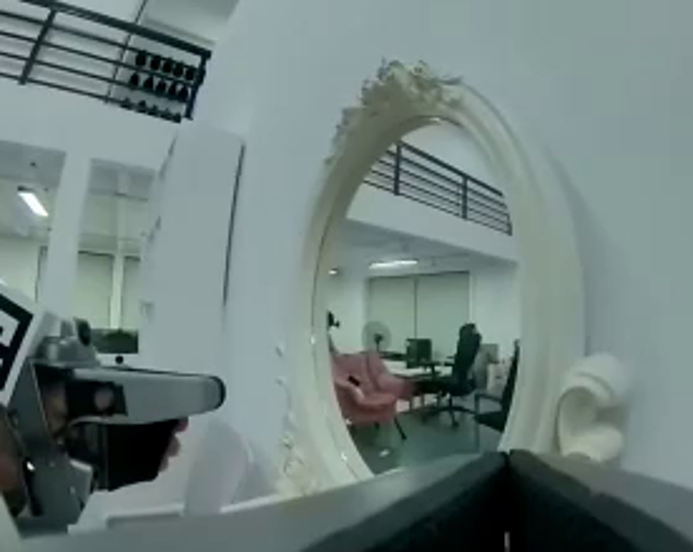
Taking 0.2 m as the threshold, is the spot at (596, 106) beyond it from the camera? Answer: Yes
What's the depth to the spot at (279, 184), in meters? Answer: 1.097 m or so.
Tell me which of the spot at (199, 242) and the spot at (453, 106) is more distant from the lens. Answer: The spot at (199, 242) is further.
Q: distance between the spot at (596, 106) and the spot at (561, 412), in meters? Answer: They're about 0.319 m apart.
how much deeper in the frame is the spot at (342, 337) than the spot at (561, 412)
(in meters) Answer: The gap is 0.422 m.
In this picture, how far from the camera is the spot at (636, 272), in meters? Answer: Roughly 0.270 m from the viewpoint.
